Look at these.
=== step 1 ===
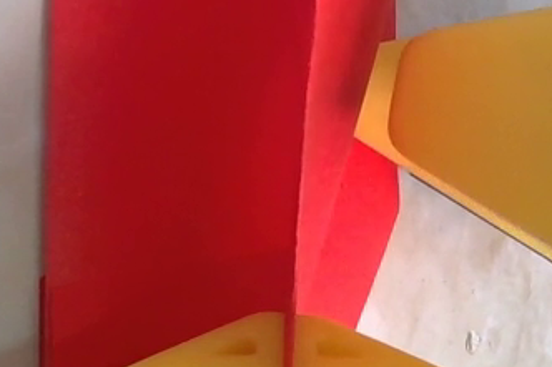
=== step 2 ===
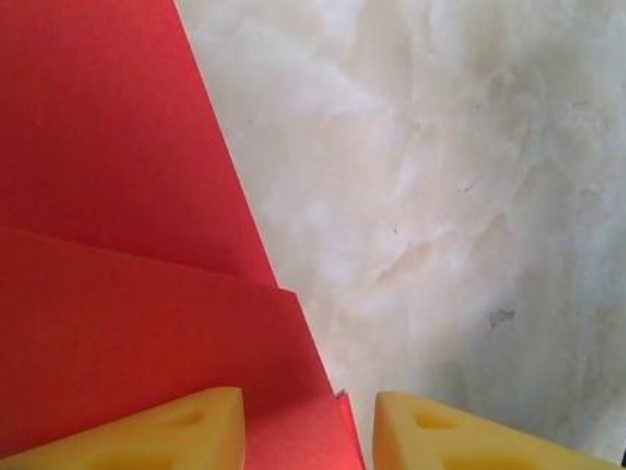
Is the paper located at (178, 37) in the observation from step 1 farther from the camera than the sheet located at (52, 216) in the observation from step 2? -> Yes
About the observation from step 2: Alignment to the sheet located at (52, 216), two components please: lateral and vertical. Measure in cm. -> 3.6 left; 3.5 up
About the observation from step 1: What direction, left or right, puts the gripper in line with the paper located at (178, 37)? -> left
